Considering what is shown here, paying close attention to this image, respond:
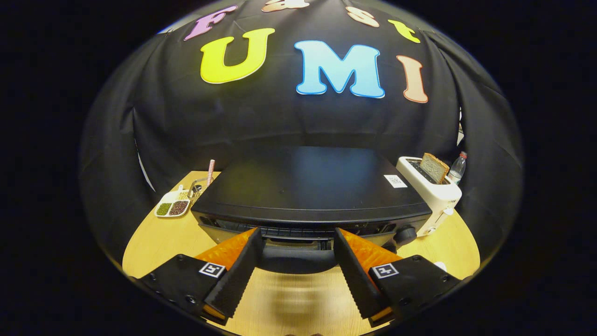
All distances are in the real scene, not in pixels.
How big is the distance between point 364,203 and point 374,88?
565 mm

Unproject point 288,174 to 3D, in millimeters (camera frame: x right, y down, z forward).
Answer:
(-21, 7, 225)

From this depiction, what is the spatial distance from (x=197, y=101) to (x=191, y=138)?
0.183 meters

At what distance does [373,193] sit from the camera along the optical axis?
18.0 cm

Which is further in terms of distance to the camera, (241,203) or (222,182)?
(222,182)

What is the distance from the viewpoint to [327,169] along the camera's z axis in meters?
0.243

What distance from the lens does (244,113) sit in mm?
483

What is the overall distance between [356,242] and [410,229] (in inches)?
4.42

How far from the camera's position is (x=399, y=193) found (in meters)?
0.176

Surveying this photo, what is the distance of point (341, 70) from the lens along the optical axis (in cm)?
43.1

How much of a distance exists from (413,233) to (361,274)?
0.149 metres

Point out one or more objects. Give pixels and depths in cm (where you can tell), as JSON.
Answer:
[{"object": "wooden table", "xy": [154, 242]}, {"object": "white pop-up toaster", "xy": [431, 191]}, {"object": "dark knob", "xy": [405, 234], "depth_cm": 14.9}, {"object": "black toaster oven", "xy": [308, 186], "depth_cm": 19.6}, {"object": "checked stick", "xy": [211, 172]}, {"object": "clear bottle", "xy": [458, 168]}]

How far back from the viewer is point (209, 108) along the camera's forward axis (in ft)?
1.464

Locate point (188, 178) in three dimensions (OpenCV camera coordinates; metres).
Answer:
(-0.487, 0.038, 0.503)

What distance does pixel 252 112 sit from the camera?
1.597ft

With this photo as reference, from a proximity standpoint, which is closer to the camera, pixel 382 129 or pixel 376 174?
pixel 376 174

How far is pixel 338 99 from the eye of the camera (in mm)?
490

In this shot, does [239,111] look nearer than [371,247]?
No
